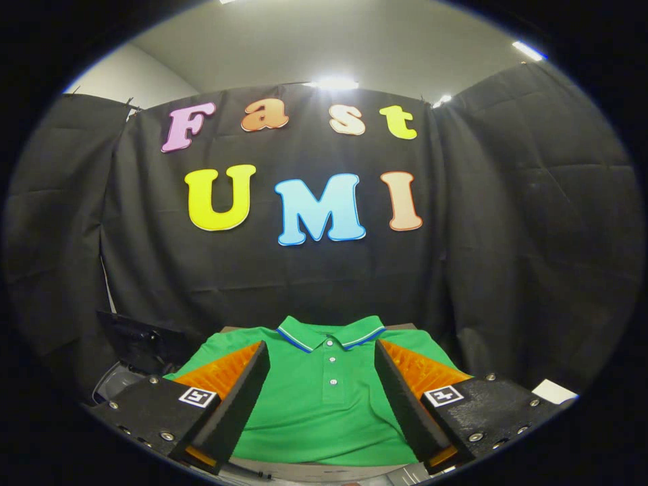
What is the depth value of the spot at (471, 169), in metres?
Close to 0.756 metres.
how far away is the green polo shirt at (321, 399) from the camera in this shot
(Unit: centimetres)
That's 19.5 centimetres.
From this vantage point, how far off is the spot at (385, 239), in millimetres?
910 millimetres or so.
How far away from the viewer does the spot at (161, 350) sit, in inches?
Its depth is about 13.1 inches.
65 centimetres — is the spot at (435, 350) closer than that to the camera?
yep
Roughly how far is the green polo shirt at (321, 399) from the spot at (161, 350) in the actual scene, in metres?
My estimate is 0.392 metres.
